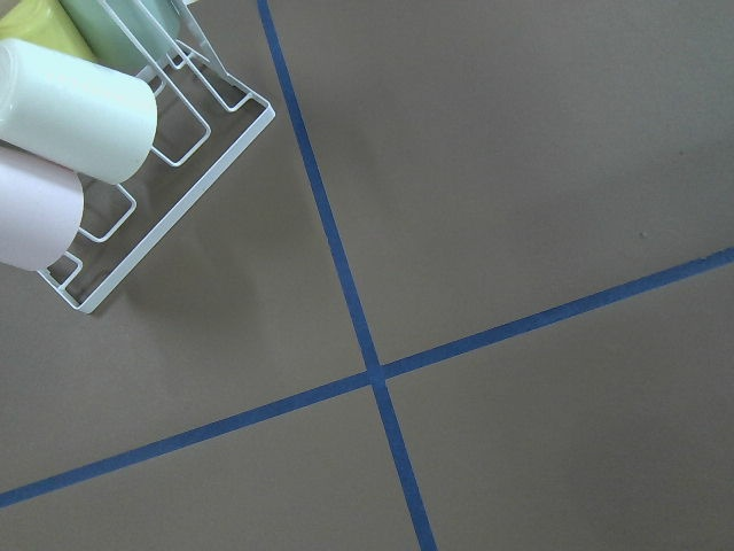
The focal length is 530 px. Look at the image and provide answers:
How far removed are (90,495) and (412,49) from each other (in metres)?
0.42

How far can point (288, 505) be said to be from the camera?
13.87 inches

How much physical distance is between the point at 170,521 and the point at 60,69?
295 millimetres

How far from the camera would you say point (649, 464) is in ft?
1.06

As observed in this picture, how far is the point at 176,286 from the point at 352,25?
10.70 inches

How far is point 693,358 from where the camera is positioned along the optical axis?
0.34 m

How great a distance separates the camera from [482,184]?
15.81 inches

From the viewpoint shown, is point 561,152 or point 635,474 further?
point 561,152

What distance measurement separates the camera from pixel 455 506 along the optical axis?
33.5cm

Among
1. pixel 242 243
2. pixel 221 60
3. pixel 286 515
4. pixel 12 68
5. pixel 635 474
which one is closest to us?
pixel 12 68

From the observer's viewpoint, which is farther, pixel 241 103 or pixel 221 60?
pixel 221 60

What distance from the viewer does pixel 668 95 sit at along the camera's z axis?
39.9 centimetres

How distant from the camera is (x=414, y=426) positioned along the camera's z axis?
1.164 ft

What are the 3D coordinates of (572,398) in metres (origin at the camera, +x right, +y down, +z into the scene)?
(0.132, 0.077, 0.344)

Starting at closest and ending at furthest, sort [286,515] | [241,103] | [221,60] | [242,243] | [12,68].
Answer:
[12,68]
[286,515]
[242,243]
[241,103]
[221,60]

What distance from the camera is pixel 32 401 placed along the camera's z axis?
1.336 ft

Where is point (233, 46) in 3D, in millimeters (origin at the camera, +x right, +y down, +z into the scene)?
(-122, -211, 486)

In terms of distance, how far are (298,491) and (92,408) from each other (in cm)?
17.1

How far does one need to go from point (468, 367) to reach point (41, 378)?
0.33 meters

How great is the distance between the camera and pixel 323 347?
382 mm

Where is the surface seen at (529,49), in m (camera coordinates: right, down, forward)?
(0.131, -0.185, 0.432)

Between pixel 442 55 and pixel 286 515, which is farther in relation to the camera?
pixel 442 55

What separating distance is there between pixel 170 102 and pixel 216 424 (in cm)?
28.1
